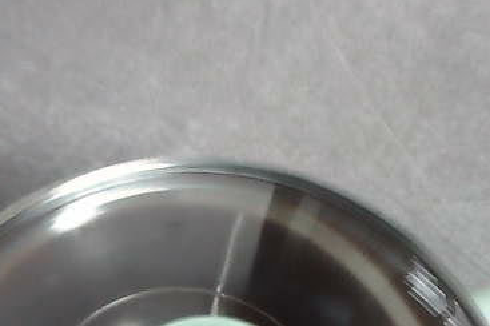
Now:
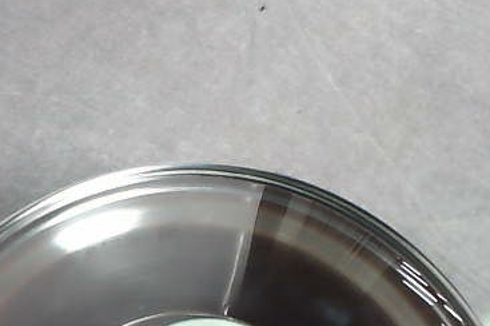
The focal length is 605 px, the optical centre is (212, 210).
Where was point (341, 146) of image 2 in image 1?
[350, 127]
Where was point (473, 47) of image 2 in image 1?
out of view
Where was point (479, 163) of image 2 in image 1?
out of view
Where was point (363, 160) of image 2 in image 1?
[372, 142]
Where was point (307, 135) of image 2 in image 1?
[317, 116]
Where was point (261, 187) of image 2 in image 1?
moved
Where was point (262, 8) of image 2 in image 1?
out of view
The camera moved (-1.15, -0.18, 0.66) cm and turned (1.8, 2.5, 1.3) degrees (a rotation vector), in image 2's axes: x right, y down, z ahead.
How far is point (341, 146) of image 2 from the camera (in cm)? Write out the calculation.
Match in image 1: (350, 127)
Lens distortion: small
With the camera's turn undone = (350, 127) rotated by (-1.8, -2.5, -1.3) degrees = (320, 144)
Disparity in x = 320 - 341 = -21 px
Pixels from centre = 320 - 212 = 108 px
Depth = (focal length × move right - pixels from centre × move ahead) / disparity = (605 × (-1.15) - 108 × 0.66) / (-21) = (-695.75 - 71.28) / (-21) = -767.03 / (-21) = 36.5 cm
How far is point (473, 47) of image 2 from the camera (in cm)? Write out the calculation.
Match in image 1: out of view, so can't triangulate
Estimated depth ≈ 41.4 cm
